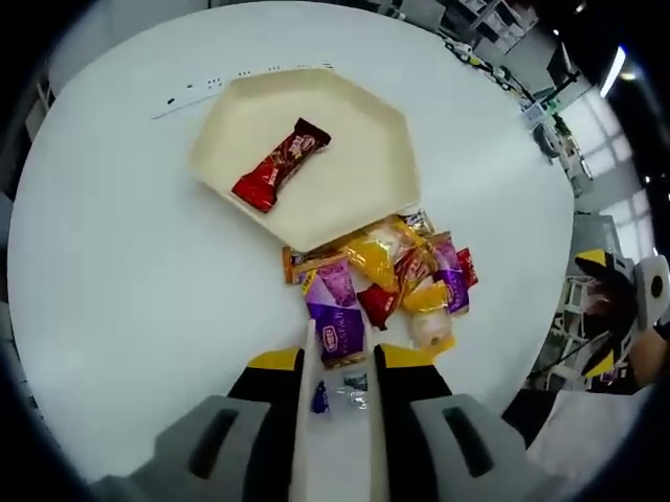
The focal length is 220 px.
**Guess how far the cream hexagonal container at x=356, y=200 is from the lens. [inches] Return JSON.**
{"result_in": 7.5}

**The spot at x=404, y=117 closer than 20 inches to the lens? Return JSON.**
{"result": true}

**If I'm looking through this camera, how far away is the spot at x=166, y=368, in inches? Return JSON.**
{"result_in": 4.4}

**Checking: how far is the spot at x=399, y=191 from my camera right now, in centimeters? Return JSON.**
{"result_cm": 19.5}

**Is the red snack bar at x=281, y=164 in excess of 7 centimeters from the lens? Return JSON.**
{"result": true}

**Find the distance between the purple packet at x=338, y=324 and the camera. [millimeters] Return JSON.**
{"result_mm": 147}

